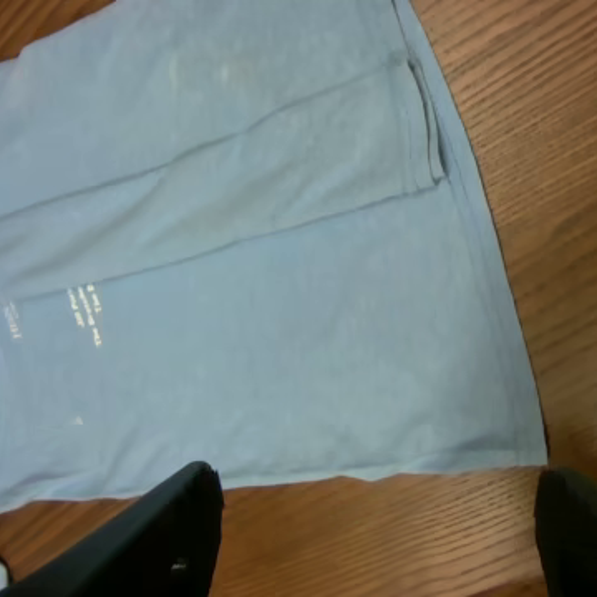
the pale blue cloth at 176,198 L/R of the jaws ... left
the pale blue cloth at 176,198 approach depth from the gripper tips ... 0.235 meters
